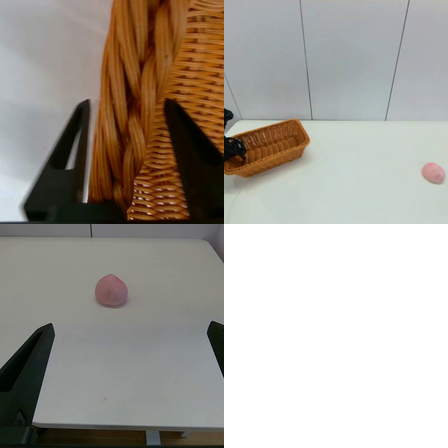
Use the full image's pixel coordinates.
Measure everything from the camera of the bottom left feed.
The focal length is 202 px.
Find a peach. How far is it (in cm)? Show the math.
Pixel: (111, 290)
Edge pixels: (95, 290), (127, 290)
Size in pixels = 127 - 95 = 32 px
Real size: about 6.3 cm
Depth = focal length * real size / size in pixels = 202 * 6.3 / 32 = 39.8 cm
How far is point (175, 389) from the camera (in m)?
0.27
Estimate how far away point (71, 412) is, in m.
0.25
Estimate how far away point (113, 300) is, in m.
0.38
